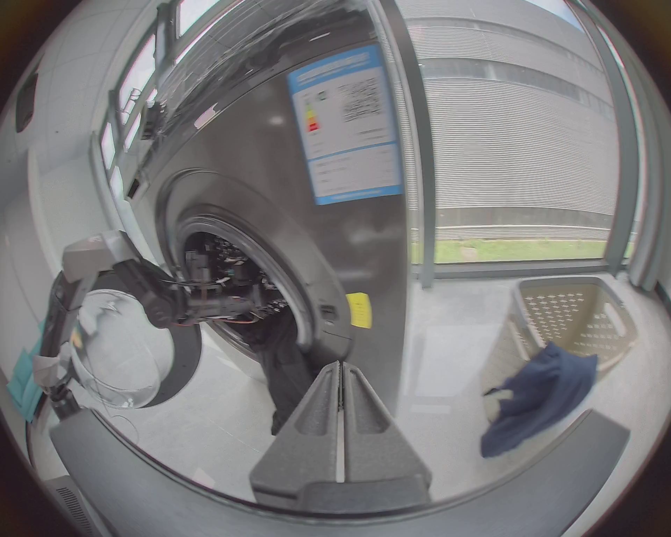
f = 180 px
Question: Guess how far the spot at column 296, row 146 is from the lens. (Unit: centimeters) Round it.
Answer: 13 cm

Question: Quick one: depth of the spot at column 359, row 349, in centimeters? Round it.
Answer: 26 cm

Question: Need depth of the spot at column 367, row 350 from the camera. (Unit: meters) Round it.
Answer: 0.25 m

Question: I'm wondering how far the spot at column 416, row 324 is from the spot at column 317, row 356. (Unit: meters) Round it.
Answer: 0.57 m

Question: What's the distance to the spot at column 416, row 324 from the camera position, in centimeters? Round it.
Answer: 73 cm

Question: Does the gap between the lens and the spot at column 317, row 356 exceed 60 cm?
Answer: no

